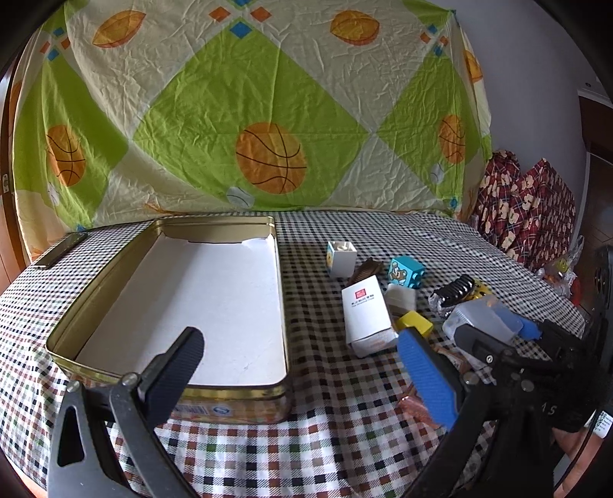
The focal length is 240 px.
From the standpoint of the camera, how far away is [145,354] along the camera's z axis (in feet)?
0.515

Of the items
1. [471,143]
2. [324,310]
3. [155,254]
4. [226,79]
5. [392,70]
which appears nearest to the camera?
[324,310]

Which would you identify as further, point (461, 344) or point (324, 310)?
point (324, 310)

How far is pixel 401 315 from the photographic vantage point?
22.1 centimetres

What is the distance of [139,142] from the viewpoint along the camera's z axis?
366 mm

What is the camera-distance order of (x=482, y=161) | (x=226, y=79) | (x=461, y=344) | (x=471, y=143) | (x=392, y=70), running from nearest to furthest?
1. (x=461, y=344)
2. (x=226, y=79)
3. (x=392, y=70)
4. (x=471, y=143)
5. (x=482, y=161)

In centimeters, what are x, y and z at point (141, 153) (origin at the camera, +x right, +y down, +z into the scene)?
(-34.4, -23.5, 38.2)

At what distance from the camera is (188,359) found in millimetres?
86

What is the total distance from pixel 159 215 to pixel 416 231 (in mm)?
603

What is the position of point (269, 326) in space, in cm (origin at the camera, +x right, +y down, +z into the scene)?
(-2.8, 6.0, 21.0)

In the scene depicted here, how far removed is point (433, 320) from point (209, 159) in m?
0.482

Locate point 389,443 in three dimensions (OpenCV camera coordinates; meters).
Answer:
(0.061, 0.124, 0.116)

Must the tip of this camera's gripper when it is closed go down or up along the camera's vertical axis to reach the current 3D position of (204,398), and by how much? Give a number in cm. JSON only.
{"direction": "down", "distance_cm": 4.1}

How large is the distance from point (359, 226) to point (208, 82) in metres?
0.449

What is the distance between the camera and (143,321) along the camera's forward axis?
192 millimetres

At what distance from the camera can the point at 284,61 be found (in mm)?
357

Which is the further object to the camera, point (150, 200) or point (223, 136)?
point (150, 200)

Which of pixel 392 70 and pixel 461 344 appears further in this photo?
pixel 392 70

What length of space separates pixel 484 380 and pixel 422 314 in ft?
0.367

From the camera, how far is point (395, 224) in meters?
0.525

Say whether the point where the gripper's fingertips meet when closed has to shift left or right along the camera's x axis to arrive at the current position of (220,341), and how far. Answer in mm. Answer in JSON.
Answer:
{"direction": "left", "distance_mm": 69}

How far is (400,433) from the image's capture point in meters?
0.121

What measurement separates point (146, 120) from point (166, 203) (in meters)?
0.200

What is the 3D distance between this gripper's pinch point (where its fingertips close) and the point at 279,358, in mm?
65

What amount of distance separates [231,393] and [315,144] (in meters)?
0.492

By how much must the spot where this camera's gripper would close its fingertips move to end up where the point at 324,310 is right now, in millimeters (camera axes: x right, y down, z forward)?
(27, 17, 118)

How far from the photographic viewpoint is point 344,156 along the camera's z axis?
49.6 cm
